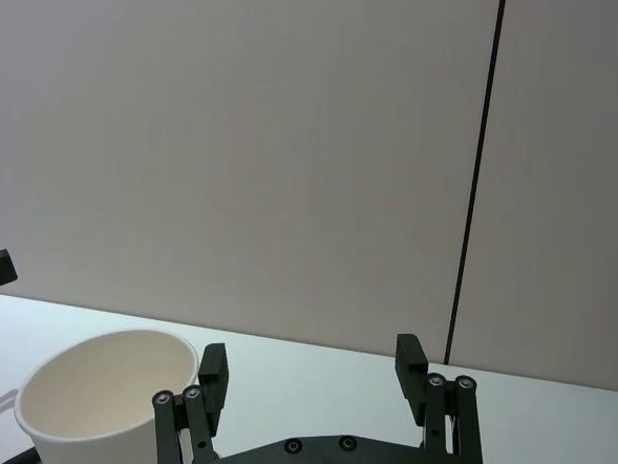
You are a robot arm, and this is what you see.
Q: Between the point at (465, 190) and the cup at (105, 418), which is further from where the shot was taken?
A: point at (465, 190)
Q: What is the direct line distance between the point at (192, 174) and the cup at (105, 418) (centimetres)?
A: 22.5
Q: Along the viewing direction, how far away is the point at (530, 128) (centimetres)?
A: 31.3
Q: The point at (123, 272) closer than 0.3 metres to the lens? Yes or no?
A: no
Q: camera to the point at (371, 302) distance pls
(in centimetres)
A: 40.2
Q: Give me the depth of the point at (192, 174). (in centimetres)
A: 39.7
